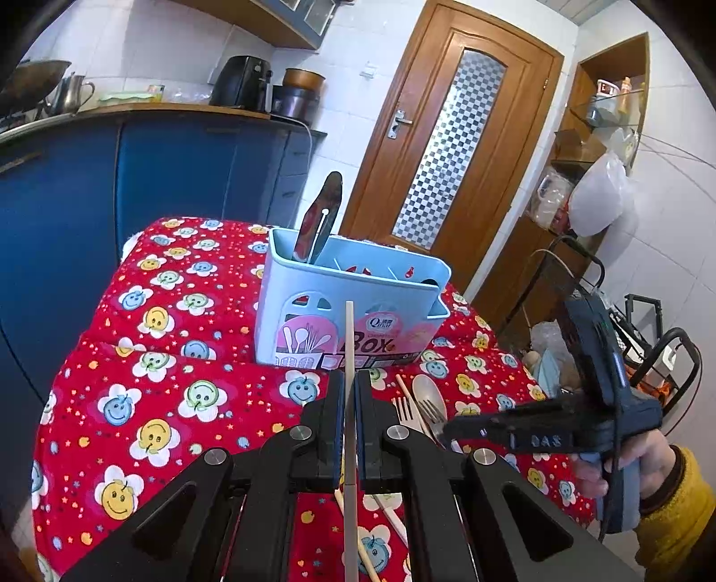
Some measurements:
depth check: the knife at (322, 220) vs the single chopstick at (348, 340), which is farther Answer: the knife
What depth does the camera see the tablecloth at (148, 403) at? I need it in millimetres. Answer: 162 millimetres
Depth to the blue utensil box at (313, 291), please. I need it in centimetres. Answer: 20.6 centimetres
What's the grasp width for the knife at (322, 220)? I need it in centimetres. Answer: 1.9 centimetres
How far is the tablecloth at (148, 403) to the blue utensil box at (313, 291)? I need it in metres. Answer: 0.162 metres
